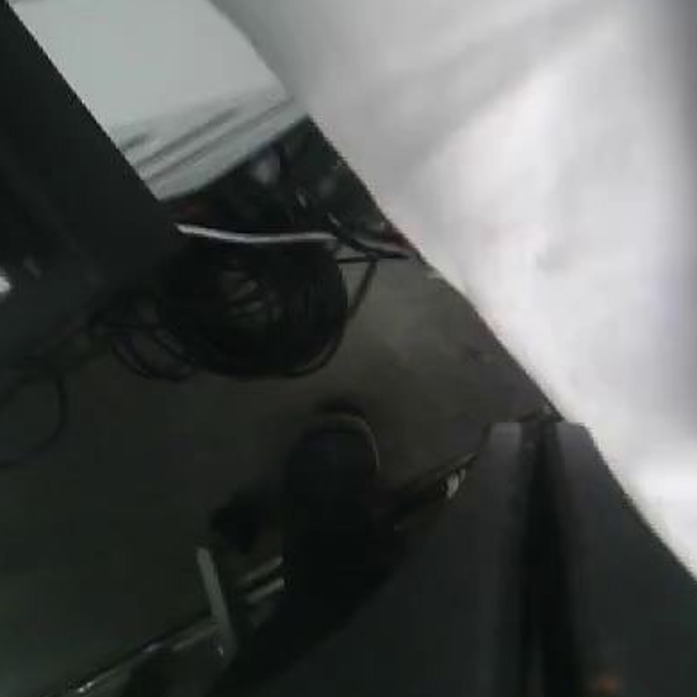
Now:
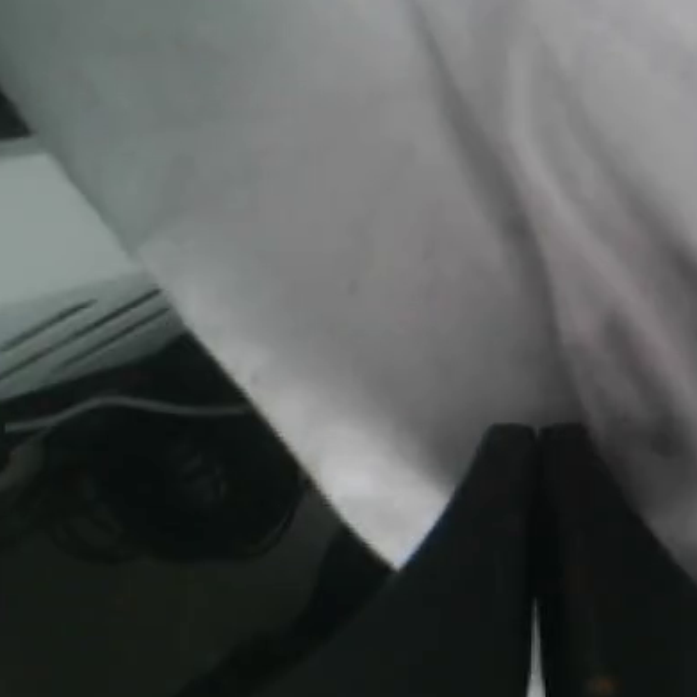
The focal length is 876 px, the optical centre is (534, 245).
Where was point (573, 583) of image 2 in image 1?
on the gripper
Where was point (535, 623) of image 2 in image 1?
on the gripper
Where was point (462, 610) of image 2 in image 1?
on the gripper
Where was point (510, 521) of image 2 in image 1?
on the gripper
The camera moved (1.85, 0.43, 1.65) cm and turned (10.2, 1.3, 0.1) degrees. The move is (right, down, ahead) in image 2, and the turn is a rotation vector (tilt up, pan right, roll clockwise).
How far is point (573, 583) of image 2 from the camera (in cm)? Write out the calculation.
Same point in image 1: it moves with the camera, so can't triangulate
Depth ≈ 7.9 cm
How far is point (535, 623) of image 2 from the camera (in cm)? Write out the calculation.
Same point in image 1: it moves with the camera, so can't triangulate
Depth ≈ 10.5 cm
